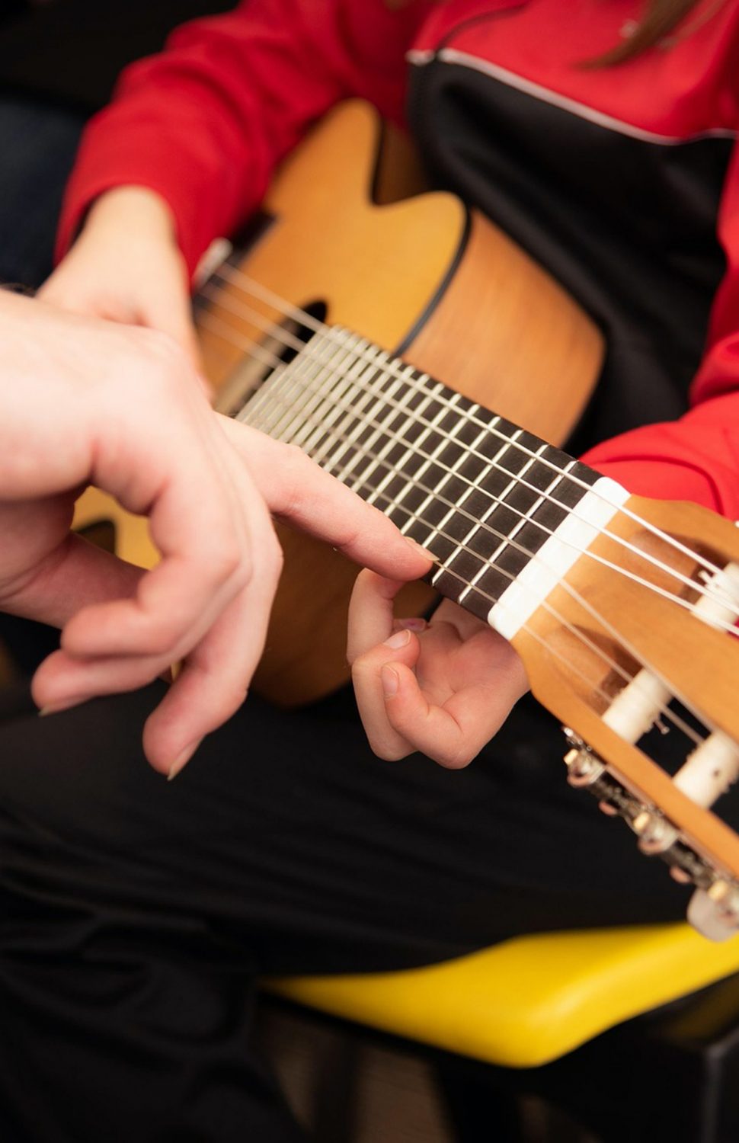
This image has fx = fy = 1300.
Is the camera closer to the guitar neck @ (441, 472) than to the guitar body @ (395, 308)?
Yes.
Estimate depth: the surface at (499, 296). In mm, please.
914 millimetres or so.
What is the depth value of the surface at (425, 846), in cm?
Somewhere near 84.9 centimetres.
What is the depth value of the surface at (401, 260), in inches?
Around 37.0 inches.
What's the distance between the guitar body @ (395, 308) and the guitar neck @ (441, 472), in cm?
Roughly 20.4 centimetres.
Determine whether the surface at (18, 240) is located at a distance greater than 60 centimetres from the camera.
Yes.
